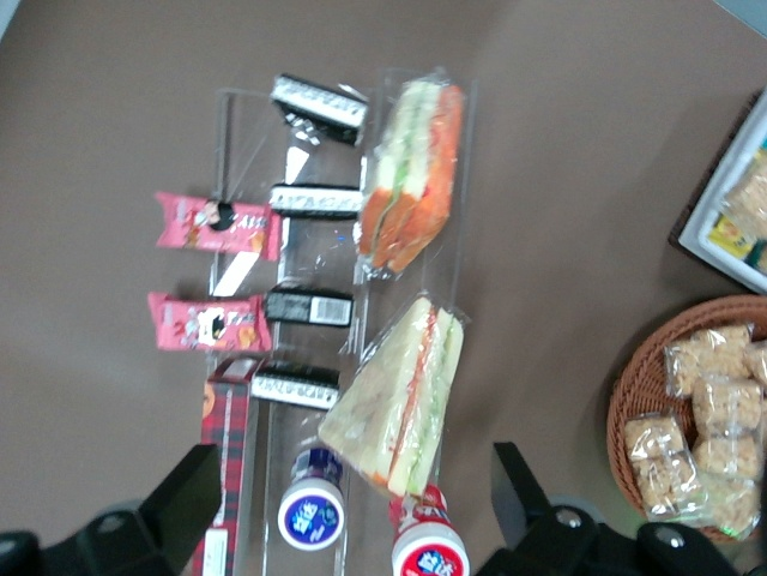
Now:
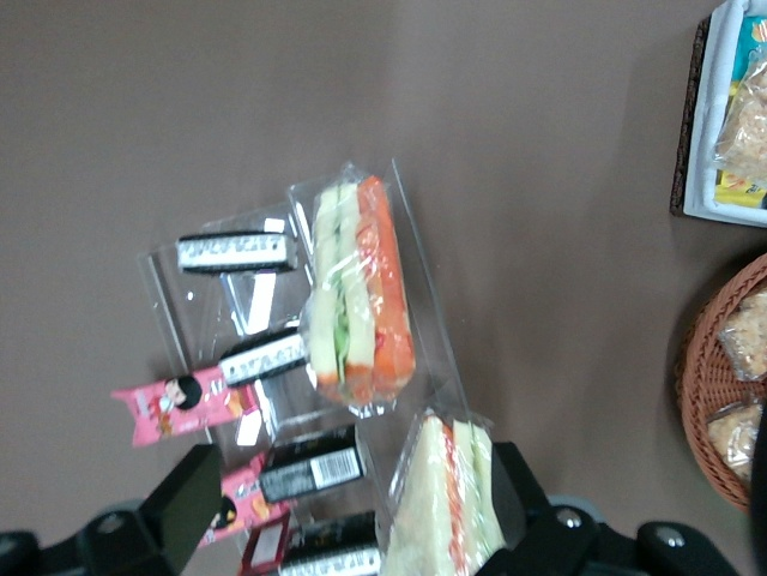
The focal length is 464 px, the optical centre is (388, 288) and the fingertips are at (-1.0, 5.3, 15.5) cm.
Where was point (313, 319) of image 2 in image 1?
[382, 155]
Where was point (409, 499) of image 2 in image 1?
[383, 351]
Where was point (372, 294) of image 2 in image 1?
[432, 158]
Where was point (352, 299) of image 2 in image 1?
[416, 155]
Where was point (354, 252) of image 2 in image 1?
[426, 127]
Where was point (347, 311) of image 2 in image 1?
[410, 160]
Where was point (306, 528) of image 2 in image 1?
[280, 361]
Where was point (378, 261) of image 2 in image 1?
[443, 140]
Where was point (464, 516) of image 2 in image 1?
[426, 368]
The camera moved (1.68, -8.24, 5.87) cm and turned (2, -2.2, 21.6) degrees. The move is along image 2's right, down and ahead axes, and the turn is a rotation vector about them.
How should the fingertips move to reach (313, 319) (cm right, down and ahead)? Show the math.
Same point in image 1: (382, 155)
Lens distortion: small
Without the rotation = (382, 155) rotated by (-2, 2.2, -21.6) degrees = (354, 180)
Parallax in y = 180 − 319 = -139 px
Pixels from centre = 180 − 288 = -108 px
Depth = (focal length × move down − pixels from centre × move ahead) ÷ parallax = (464 × (-8.24) − (-108) × 5.87) ÷ (-139) = (-3823.36 − (-633.96)) ÷ (-139) = -3189.4 ÷ (-139) = 22.9 cm
Right of the camera = (x − centre x) × depth ÷ focal length = (313 − 388) × 22.9 ÷ 464 = -3.7 cm
Down from the camera = (y − centre y) × depth ÷ focal length = (319 − 288) × 22.9 ÷ 464 = 1.5 cm
From the fingertips = (right, down, depth) − fingertips = (-3.7, 1.5, 22.9) − (-1.0, 5.3, 15.5) = (-2.7, -3.8, 7.4) cm
Would closing now pinch that exact spot? no
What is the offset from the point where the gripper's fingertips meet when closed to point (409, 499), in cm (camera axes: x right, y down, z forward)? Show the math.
Same point in image 1: (383, 351)
Lens distortion: small
Without the rotation = (383, 351) rotated by (-2, 2.2, -21.6) degrees = (427, 361)
Parallax in y = 361 − 499 = -138 px
Pixels from centre = 361 − 288 = 73 px
Depth = (focal length × move down − pixels from centre × move ahead) ÷ parallax = (464 × (-8.24) − 73 × 5.87) ÷ (-138) = (-3823.36 − 428.51) ÷ (-138) = -4251.87 ÷ (-138) = 30.8 cm
Right of the camera = (x − centre x) × depth ÷ focal length = (409 − 388) × 30.8 ÷ 464 = 1.4 cm
Down from the camera = (y − centre y) × depth ÷ focal length = (499 − 288) × 30.8 ÷ 464 = 14.0 cm
From the fingertips = (right, down, depth) − fingertips = (1.4, 14.0, 30.8) − (-1.0, 5.3, 15.5) = (2.4, 8.7, 15.3) cm
Would closing now pinch that exact spot? no
